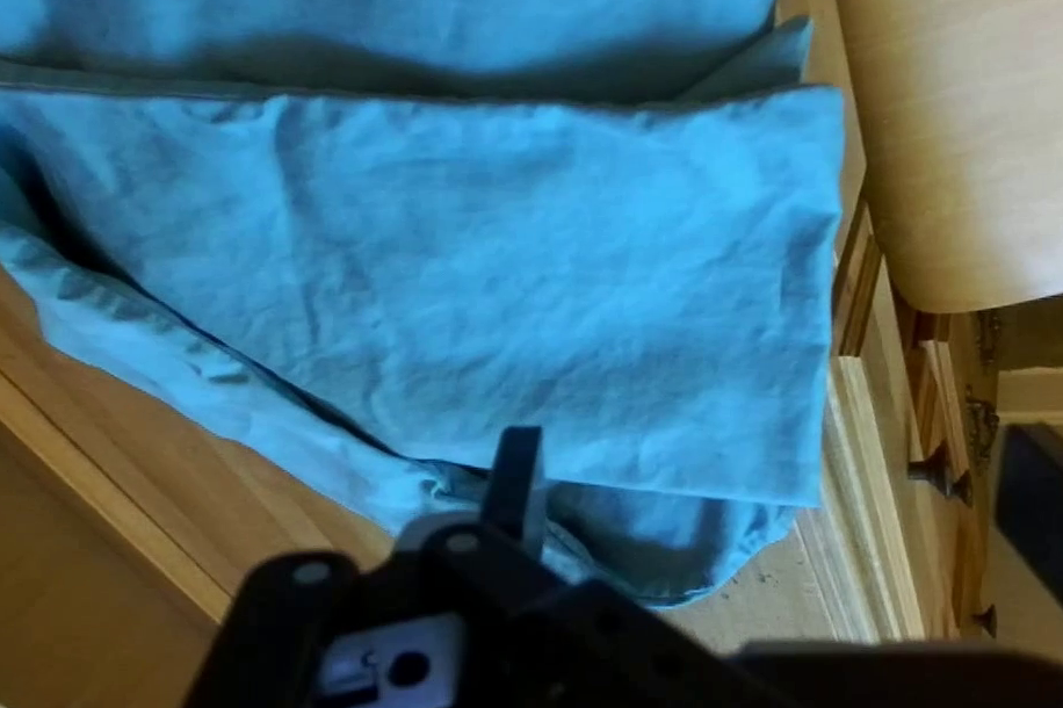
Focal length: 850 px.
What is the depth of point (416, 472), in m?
0.33
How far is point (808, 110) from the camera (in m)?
0.22
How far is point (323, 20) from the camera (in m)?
0.22
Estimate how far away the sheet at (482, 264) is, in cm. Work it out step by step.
Physical size ≈ 25.9 cm
Edge pixels: (0, 264), (833, 264)
Size in the image = 833 − 0 = 833 px
Distance = focal length × physical size / size in the image = 850 × 25.9 / 833 = 26.4 cm
